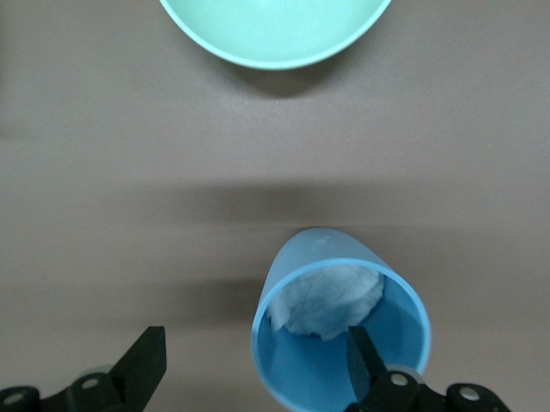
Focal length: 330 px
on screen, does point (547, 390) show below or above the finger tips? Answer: below
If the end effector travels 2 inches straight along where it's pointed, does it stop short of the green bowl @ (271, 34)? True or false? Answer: true
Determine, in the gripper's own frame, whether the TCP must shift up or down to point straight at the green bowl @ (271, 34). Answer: up
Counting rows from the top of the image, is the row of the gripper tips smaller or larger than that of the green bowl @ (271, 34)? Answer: larger
